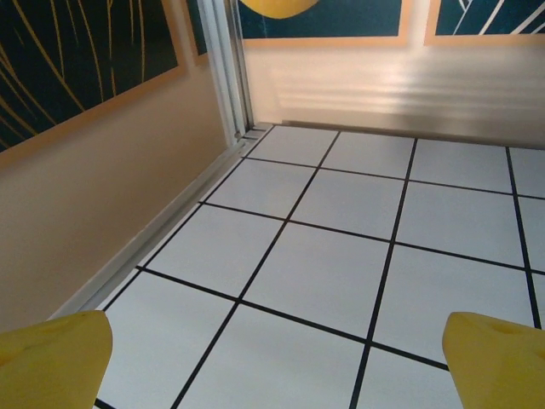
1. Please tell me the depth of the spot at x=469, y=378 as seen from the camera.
8.4 centimeters
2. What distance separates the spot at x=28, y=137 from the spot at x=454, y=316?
32.8 centimeters
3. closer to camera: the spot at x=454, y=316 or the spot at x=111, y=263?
The spot at x=454, y=316
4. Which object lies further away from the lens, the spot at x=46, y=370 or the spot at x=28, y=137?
The spot at x=28, y=137
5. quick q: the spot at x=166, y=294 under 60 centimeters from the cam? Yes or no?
Yes
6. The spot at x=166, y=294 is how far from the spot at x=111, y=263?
12.3 centimeters
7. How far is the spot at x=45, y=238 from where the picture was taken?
30.1 centimeters
